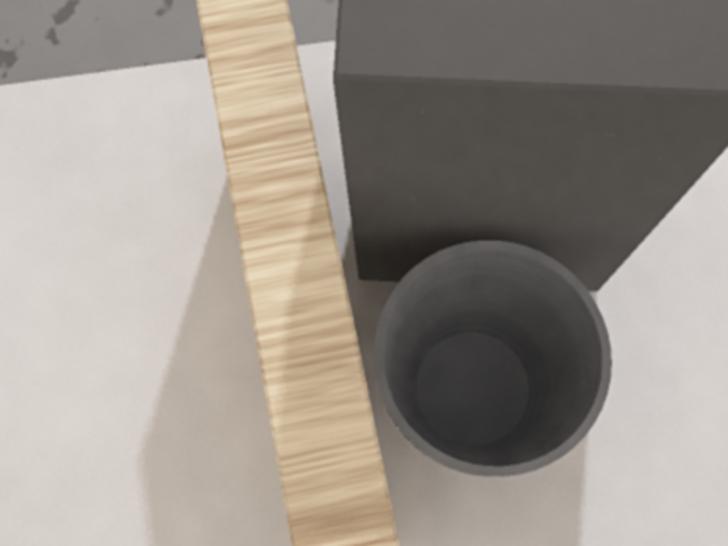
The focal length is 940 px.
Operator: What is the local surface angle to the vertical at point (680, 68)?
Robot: Roughly 90 deg
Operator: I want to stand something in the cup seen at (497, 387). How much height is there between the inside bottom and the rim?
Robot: Roughly 6 centimetres
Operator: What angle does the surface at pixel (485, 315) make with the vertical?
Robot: Roughly 13 deg
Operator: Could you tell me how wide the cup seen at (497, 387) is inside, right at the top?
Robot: Roughly 5 centimetres
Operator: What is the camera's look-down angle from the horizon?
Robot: Roughly 75 deg
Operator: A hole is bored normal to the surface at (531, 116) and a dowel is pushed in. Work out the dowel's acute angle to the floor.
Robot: Roughly 0 deg
